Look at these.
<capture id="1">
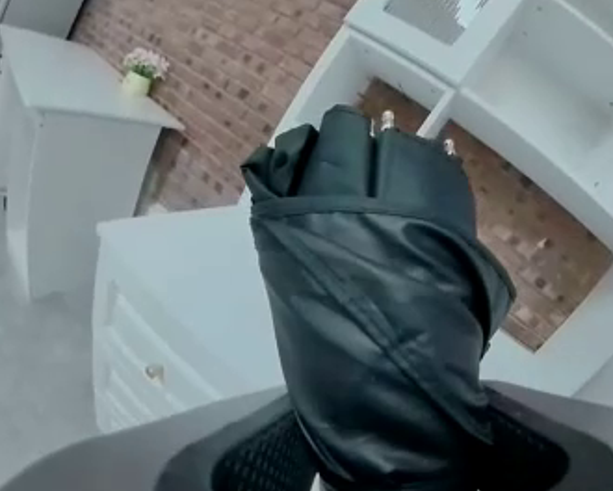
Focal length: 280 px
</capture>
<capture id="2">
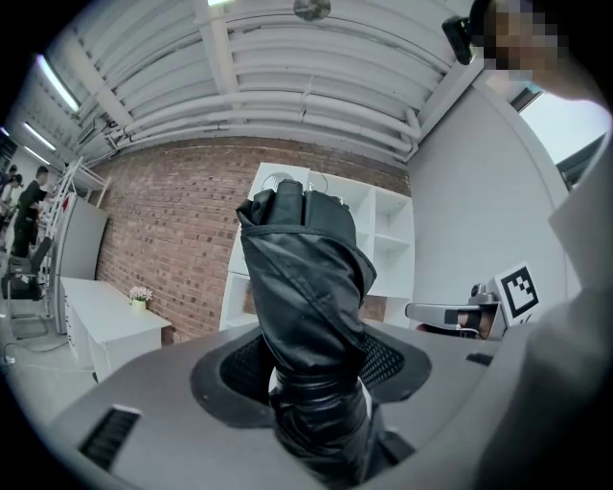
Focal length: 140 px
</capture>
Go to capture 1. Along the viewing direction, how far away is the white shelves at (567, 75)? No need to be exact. 47 cm.
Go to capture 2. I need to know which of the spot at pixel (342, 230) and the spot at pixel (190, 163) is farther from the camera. I think the spot at pixel (190, 163).
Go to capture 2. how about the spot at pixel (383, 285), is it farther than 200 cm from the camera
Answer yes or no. no
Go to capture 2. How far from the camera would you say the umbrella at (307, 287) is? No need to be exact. It's about 8 cm away.
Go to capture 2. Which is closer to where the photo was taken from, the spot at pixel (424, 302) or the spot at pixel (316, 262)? Closer: the spot at pixel (316, 262)
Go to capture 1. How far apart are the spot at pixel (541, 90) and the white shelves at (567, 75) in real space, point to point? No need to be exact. It comes to 9 cm.
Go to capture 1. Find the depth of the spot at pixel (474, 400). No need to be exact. It's 7 cm away.
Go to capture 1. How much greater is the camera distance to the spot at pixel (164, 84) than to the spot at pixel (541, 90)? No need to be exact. Close to 62 cm.
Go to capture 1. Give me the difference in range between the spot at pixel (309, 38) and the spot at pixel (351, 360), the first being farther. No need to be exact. The spot at pixel (309, 38) is 77 cm farther back.
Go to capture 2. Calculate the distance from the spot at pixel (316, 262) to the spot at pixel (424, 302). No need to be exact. It comes to 126 cm.
